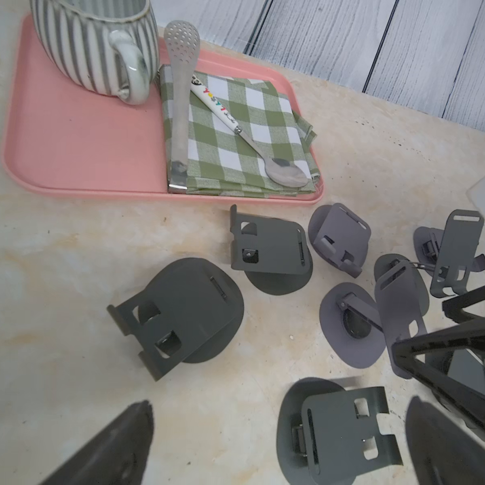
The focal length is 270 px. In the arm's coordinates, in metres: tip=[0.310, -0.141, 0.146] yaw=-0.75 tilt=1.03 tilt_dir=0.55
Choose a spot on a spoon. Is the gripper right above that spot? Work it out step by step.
Spoon: pixel (286, 173)
Going straight down, the gripper lands at: (202, 414)
Offset right in the image ≈ 0.062 m
Offset up in the image ≈ 0.223 m
Image right, in the arm's axes = (cos(yaw), sin(yaw)) = (cos(-0.75), sin(-0.75)) = (0.732, -0.682)
Image up, in the arm's axes = (-sin(yaw), cos(yaw)) = (0.682, 0.732)
Move = offset right × image right + offset up × image up = 0.062 × (0.732, -0.682) + 0.223 × (0.682, 0.732) = (0.197, 0.121) m
Target = tip + move = (0.310, -0.141) + (0.197, 0.121) = (0.507, -0.020) m
Distance to move = √(0.197² + 0.121²) = 0.231 m
Lined up (within 0.02 m)? 0.231 ≥ 0.02, so no
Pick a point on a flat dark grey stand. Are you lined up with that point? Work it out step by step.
Flat dark grey stand: pixel (337, 433)
Going straight down, the gripper lands at: (202, 414)
Offset right in the image ≈ 0.105 m
Offset up in the image ≈ -0.013 m
Image right, in the arm's axes = (cos(yaw), sin(yaw)) = (cos(-0.75), sin(-0.75)) = (0.732, -0.682)
Image up, in the arm's axes = (-sin(yaw), cos(yaw)) = (0.682, 0.732)
Move = offset right × image right + offset up × image up = 0.105 × (0.732, -0.682) + (-0.013) × (0.682, 0.732) = (0.068, -0.081) m
Target = tip + move = (0.310, -0.141) + (0.068, -0.081) = (0.378, -0.222) m
Distance to move = √(0.068² + (-0.081)²) = 0.106 m
Lined up (within 0.02 m)? 0.106 ≥ 0.02, so no
